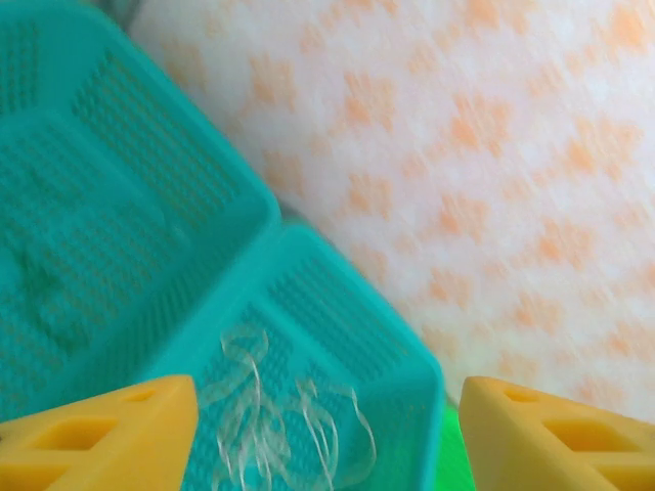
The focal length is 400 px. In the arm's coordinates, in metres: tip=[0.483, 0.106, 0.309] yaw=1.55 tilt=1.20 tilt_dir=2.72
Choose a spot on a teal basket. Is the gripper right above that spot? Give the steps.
Teal basket: at (146, 244)
Spot straight below the gripper: (31, 467)
Error right in the picture ≈ 0.031 m
Error up in the picture ≈ 0.193 m
Picture right, in the arm's axes = (cos(yaw), sin(yaw)) = (cos(1.55), sin(1.55)) = (0.021, 1.000)
Picture up, in the arm's axes = (-sin(yaw), cos(yaw)) = (-1.000, 0.021)
Move = error right × picture right + error up × picture up = 0.031 × (0.021, 1.000) + 0.193 × (-1.000, 0.021) = (-0.192, 0.035) m
New position = tip + move = (0.483, 0.106) + (-0.192, 0.035) = (0.291, 0.141) m
Distance to move = √((-0.192)² + 0.035²) = 0.195 m
Lined up (within 0.02 m)? 0.195 ≥ 0.02, so no
